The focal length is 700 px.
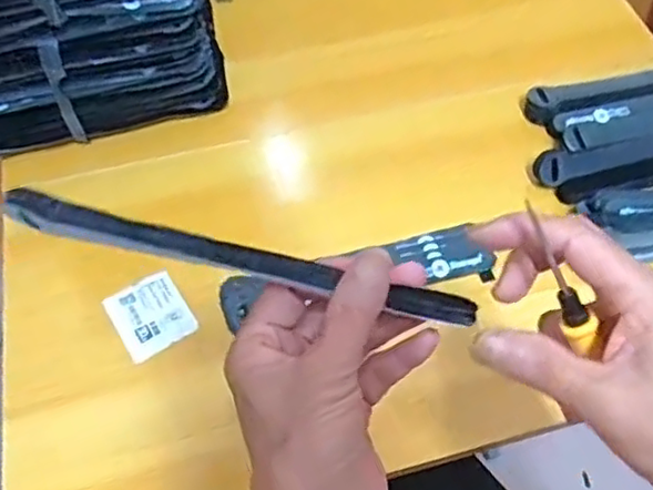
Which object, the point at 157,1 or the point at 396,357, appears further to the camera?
the point at 157,1

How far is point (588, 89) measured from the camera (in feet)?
1.911

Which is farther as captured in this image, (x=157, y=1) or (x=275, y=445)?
(x=157, y=1)

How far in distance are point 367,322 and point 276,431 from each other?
5.3cm

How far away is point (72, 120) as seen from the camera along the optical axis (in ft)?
1.868

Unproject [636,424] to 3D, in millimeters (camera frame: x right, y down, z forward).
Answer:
(112, 65, 246)

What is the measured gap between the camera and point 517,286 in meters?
0.300

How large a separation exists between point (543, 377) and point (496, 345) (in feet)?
0.070

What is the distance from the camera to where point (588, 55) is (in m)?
0.644

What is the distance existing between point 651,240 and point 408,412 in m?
0.217

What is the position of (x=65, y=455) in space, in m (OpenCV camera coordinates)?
(-0.165, 0.133, 0.455)

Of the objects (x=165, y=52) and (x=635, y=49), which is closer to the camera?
(x=165, y=52)

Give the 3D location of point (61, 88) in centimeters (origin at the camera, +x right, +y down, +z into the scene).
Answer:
(-20.0, -11.9, 54.3)

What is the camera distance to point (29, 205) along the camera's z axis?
0.290 m

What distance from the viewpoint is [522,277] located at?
11.78 inches

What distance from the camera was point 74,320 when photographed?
512 millimetres

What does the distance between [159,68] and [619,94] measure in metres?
0.381

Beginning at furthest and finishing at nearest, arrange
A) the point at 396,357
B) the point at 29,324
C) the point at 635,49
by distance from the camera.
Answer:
the point at 635,49 → the point at 29,324 → the point at 396,357

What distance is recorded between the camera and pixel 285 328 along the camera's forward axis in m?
0.301

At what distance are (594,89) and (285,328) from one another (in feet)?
1.346

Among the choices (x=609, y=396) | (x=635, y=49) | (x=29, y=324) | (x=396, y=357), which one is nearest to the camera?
(x=609, y=396)

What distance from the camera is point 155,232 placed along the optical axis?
0.293 metres

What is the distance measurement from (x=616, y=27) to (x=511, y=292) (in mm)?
456
